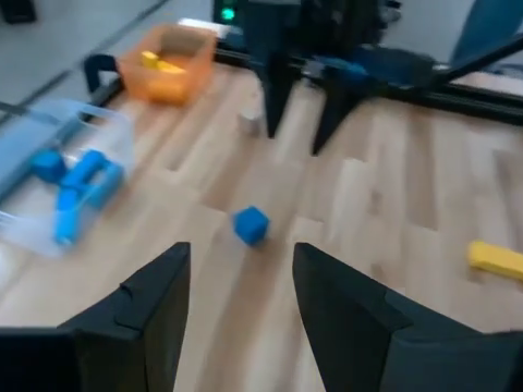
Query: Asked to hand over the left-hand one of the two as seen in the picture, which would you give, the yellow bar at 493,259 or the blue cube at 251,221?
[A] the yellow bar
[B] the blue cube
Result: B
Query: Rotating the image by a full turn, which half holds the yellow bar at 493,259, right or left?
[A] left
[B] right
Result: B
